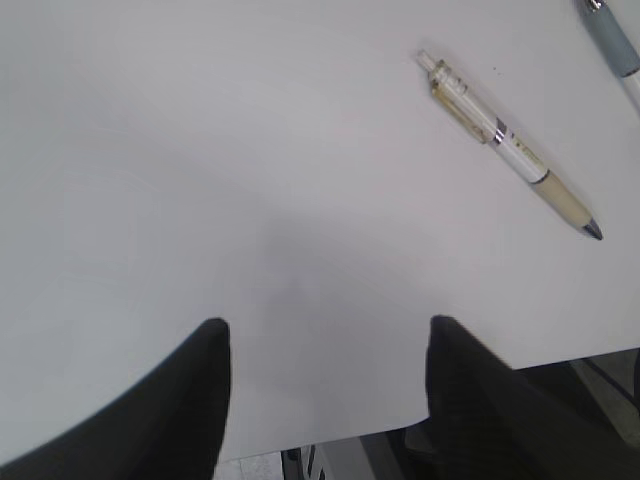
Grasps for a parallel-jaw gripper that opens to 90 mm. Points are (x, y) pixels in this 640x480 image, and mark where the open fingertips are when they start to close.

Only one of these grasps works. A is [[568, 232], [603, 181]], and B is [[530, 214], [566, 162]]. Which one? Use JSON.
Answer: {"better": "B", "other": "off_balance"}

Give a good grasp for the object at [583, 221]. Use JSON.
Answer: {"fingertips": [[494, 180], [538, 132]]}

